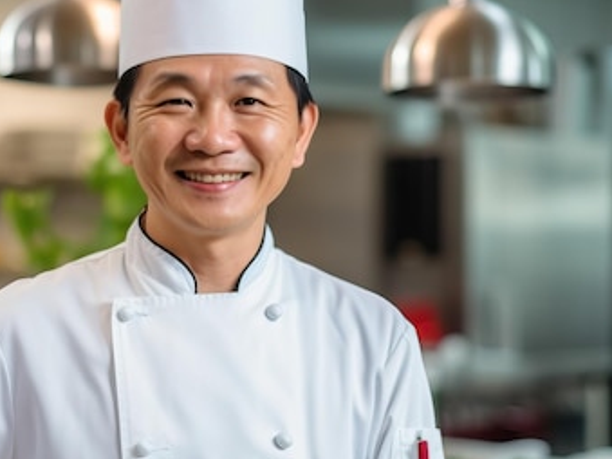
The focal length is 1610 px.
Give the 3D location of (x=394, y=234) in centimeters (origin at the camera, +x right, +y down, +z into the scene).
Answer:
(36, 2, 655)

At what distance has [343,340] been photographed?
6.55ft

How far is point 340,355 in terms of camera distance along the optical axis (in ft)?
6.52

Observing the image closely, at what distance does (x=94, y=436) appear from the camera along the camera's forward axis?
6.17 ft

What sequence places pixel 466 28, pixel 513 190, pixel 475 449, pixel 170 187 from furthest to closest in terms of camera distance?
pixel 513 190 > pixel 475 449 > pixel 466 28 > pixel 170 187

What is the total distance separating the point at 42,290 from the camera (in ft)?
6.44

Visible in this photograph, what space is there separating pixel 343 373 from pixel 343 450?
97 millimetres

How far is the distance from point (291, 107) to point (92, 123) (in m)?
5.28

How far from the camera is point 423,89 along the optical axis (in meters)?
3.19

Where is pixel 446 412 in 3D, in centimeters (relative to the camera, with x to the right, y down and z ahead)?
(53, 69, 613)

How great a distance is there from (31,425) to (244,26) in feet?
1.76

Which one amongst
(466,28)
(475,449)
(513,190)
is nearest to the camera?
(466,28)

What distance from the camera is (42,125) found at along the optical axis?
22.6 ft

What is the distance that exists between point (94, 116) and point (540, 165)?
199 centimetres

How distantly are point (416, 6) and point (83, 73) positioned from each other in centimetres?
349

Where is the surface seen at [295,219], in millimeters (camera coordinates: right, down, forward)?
(-46, -42, 6890)

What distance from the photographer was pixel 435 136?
6845 mm

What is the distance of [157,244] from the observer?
1972 mm

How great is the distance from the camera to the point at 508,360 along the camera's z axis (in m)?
6.39

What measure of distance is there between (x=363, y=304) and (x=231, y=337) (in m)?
0.18

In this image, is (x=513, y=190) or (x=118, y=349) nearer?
(x=118, y=349)

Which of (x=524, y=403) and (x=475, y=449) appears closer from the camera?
(x=475, y=449)

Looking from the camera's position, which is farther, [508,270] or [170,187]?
[508,270]
